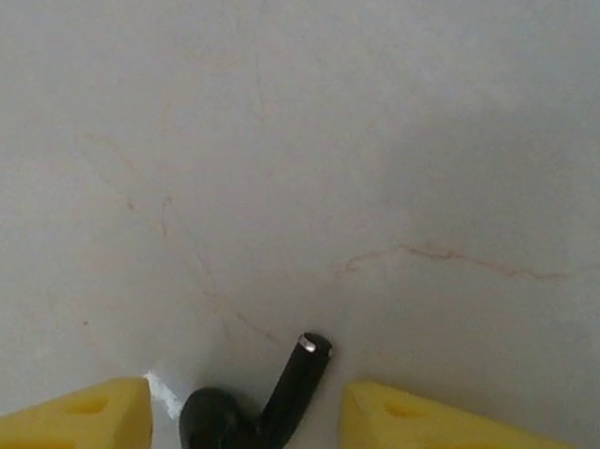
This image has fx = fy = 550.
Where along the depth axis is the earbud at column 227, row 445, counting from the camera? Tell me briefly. The earbud at column 227, row 445 sits about 9.2 cm away.
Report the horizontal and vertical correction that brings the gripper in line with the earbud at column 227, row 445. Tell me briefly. Approximately 0.3 cm to the left and 0.5 cm down.
